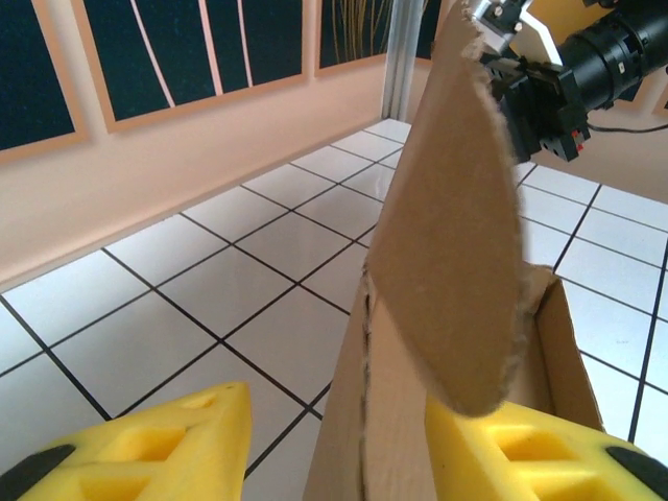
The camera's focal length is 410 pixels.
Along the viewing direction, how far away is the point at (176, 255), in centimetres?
About 44.8 centimetres.

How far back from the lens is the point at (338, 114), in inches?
About 30.0 inches.

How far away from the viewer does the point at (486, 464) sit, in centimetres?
About 6.1 centimetres.

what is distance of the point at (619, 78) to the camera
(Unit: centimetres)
About 30.3 centimetres.

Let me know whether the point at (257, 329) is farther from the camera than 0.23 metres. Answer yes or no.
Yes.

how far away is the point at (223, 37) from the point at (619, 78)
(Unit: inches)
About 16.9 inches.

